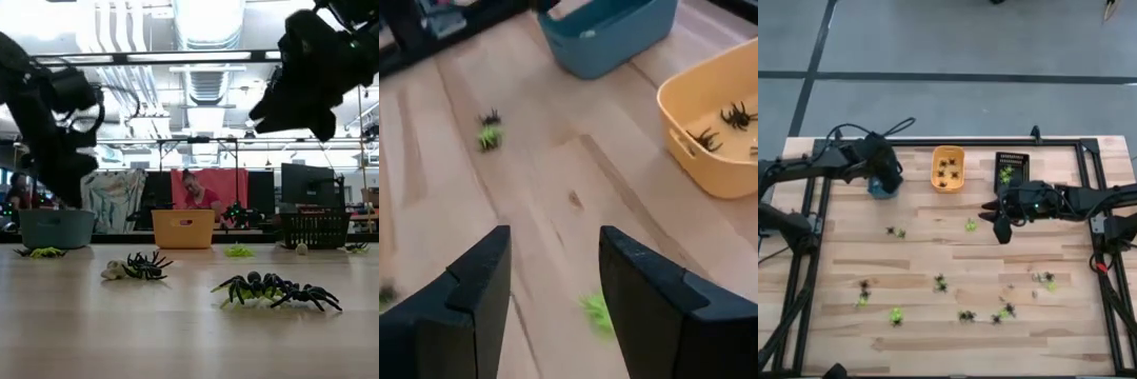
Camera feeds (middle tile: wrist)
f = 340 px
Distance from the jaw tips to the yellow-green spider @ (596, 312) along the approach axis (cm)? Leave out the unit. 10.0
I need to point straight at the orange tray @ (752, 116). How much left/right, how much up/down (cm)? right by 18.6, up by 0.8
If the end effector travels 40 cm straight along where it's pointed, does it stop short of the orange tray @ (752, 116)? nope
Can you confirm the jaws are lined up with the yellow-green spider @ (596, 312) to within 5 cm? nope
